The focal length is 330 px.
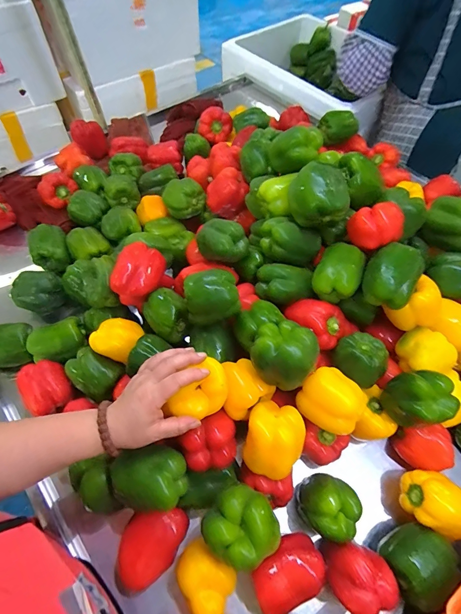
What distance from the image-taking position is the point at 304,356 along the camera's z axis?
39.9cm

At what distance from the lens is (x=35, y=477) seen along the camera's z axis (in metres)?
0.375

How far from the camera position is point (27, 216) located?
76.8cm

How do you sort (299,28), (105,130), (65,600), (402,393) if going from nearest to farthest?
(65,600) → (402,393) → (105,130) → (299,28)

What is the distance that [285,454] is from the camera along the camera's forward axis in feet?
1.373

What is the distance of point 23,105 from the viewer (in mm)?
1144

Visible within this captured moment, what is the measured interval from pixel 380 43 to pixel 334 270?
2.335 ft

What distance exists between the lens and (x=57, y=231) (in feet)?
2.270

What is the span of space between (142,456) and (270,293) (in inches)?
11.85

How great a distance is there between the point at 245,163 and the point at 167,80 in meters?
0.965

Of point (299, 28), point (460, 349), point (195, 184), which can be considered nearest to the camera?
point (460, 349)

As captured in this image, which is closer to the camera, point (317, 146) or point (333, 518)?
point (333, 518)

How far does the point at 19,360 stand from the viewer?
1.914 feet

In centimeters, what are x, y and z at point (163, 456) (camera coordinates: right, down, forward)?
(-8.5, 19.0, 41.9)

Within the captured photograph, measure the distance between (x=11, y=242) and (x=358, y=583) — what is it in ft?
3.050

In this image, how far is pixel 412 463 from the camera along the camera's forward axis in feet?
1.633

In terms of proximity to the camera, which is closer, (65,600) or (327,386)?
(65,600)

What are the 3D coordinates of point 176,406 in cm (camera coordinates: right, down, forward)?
(-6.7, 12.4, 41.1)

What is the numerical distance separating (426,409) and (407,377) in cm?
4.6

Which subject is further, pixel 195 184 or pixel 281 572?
pixel 195 184

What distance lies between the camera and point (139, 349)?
19.31 inches

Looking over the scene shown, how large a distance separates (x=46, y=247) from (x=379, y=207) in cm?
62.2

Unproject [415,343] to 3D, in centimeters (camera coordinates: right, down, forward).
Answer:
(29.2, 5.8, 52.1)
